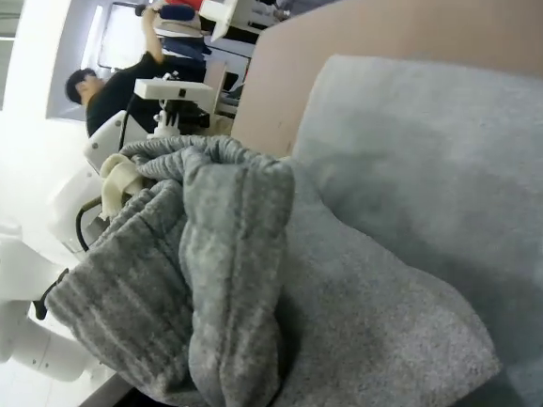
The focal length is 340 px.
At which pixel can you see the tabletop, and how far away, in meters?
(335, 46), 0.329 meters

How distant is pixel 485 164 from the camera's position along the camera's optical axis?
0.480 feet

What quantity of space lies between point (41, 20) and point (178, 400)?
14.922 ft

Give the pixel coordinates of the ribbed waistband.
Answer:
(195, 280)

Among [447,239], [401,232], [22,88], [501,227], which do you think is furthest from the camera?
[22,88]

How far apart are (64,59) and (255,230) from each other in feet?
15.338

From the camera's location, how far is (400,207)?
204 mm

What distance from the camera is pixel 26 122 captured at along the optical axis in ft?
11.083

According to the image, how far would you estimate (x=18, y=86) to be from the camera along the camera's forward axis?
3206 millimetres

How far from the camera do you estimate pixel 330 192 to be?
0.958ft

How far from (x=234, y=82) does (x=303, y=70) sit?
3050mm

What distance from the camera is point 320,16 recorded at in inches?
15.10

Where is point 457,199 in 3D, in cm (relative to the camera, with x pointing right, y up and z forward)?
(9.8, 0.3, 16.1)

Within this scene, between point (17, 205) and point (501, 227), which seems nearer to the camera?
point (501, 227)

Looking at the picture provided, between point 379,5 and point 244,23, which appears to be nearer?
point 379,5

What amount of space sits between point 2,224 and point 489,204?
520.1 centimetres

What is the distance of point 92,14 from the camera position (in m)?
3.748

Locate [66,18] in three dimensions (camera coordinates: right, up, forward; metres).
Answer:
(-2.383, 2.207, 3.065)

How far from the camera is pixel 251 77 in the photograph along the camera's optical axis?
0.686 m
